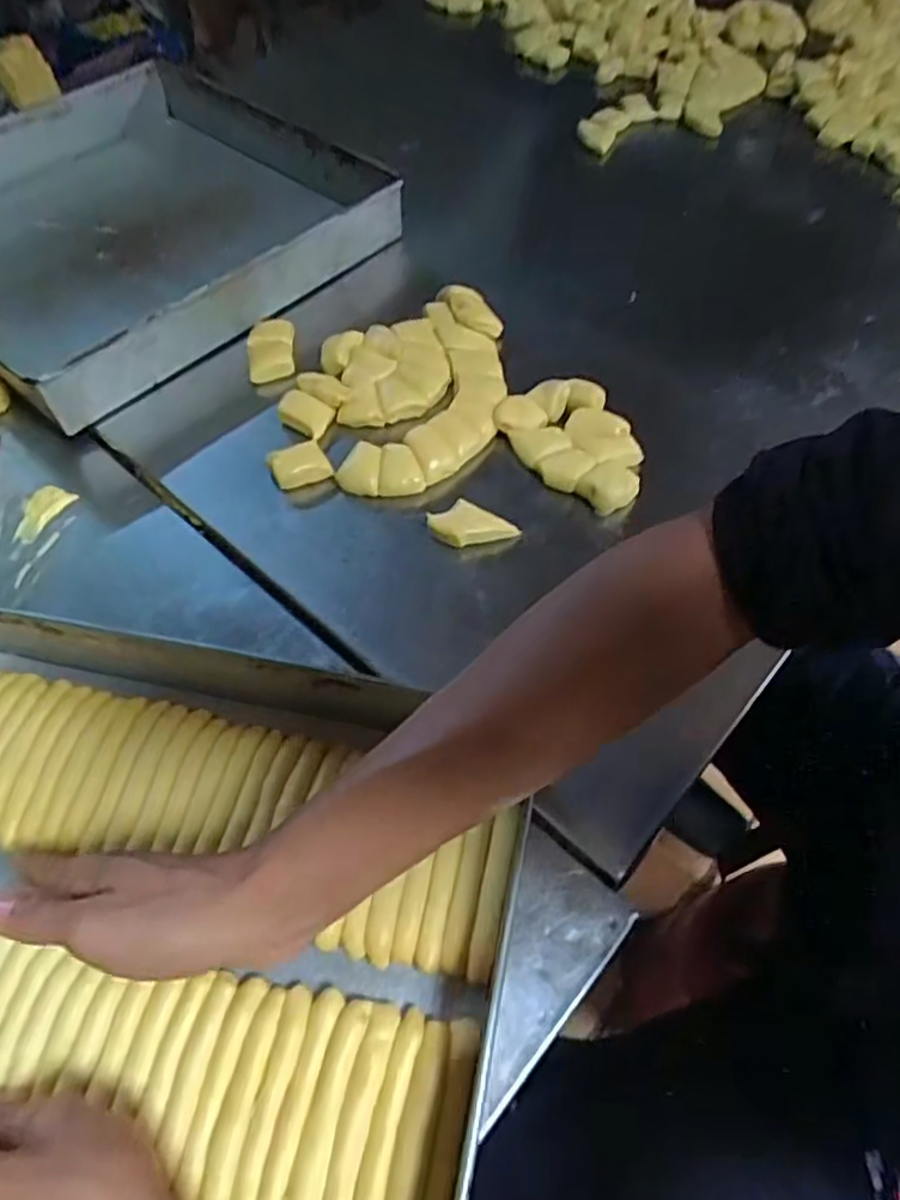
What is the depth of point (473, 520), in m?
0.52
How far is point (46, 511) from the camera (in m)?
0.55
